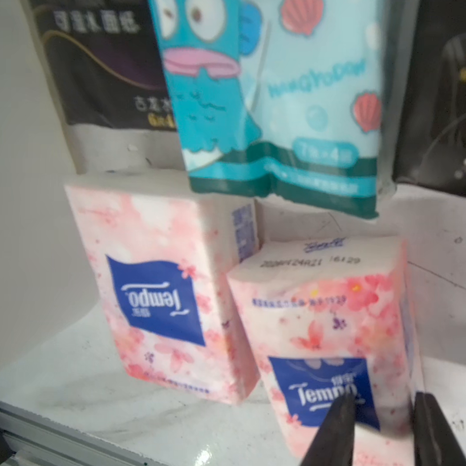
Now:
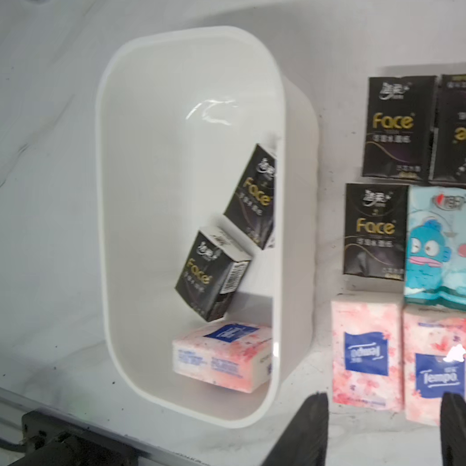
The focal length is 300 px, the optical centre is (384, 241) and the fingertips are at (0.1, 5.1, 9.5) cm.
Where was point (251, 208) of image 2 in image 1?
out of view
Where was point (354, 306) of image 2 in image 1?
[107, 200]
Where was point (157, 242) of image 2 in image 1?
out of view
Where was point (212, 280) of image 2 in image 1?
out of view
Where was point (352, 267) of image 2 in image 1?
[78, 104]
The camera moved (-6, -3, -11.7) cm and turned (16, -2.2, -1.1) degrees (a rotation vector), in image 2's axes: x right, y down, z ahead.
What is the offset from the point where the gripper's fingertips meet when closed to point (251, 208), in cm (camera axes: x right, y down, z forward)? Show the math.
Same point in image 1: out of view, so can't triangulate
Depth ≈ 22.8 cm
Right of the camera ≈ -10.1 cm
Down from the camera ≈ -2.3 cm
Offset = (right, down, depth) - fingertips = (-10.1, -2.3, 22.8) - (0.1, 5.1, 9.5) = (-10.2, -7.4, 13.3) cm
If I closed now, would that point be between the fingertips? no
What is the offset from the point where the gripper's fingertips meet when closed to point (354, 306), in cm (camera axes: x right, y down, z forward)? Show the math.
Same point in image 1: (107, 200)
Lens distortion: small
Without the rotation = (107, 200) rotated by (-16, 2.2, 1.1) degrees = (128, 279)
Disparity in x = 128 - 354 = -226 px
Pixels from centre = 128 - 384 = -256 px
Depth = (focal length × move right - pixels from centre × move ahead) / disparity = (300 × (-6) - (-256) × (-11.7)) / (-226) = (-1800 - 2995.2) / (-226) = -4795.2 / (-226) = 21.2 cm
Right of the camera ≈ -2.2 cm
Down from the camera ≈ 4.3 cm
Offset = (right, down, depth) - fingertips = (-2.2, 4.3, 21.2) - (0.1, 5.1, 9.5) = (-2.3, -0.8, 11.7) cm
If I closed now, would that point be between the fingertips? no
